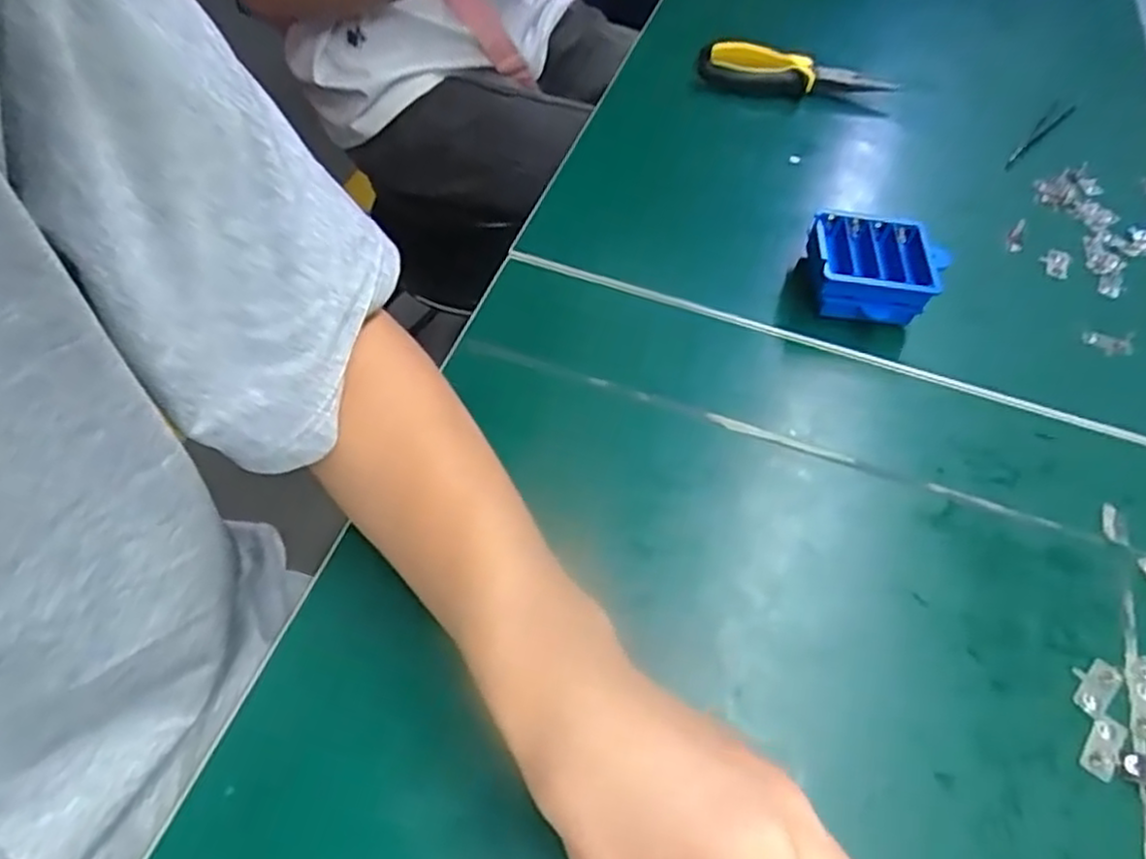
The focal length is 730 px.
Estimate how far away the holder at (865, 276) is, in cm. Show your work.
Opposite edges: (808, 273), (938, 273)
True size across the view ≈ 8.2 cm
Size in pixels = 938 - 808 = 130 px
Depth = focal length × true size / size in pixels = 730 × 8.2 / 130 = 46.0 cm
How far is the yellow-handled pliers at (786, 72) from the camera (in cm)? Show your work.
Opposite edges: (700, 51), (895, 91)
True size across the view ≈ 16.5 cm
Size in pixels = √((895 - 700)² + (91 - 51)²) = 199 px
Depth = focal length × true size / size in pixels = 730 × 16.5 / 199 = 60.5 cm
